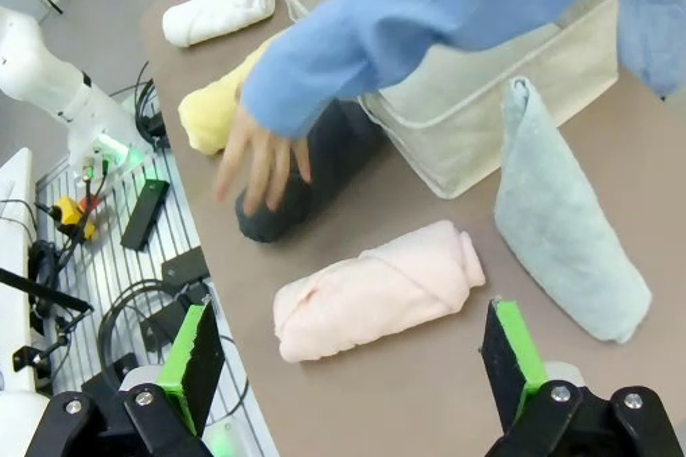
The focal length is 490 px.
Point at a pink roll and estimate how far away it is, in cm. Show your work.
Location: (417, 278)
Edges: (277, 333), (477, 255)
Span in pixels = √((477 − 277)² + (333 − 255)²) = 215 px
Actual span ≈ 21.2 cm
Distance from the camera = focal length × actual span ÷ span in pixels = 490 × 21.2 ÷ 215 = 48.3 cm
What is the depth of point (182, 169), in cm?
74.1
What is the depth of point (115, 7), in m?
3.21
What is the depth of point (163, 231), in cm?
90.0
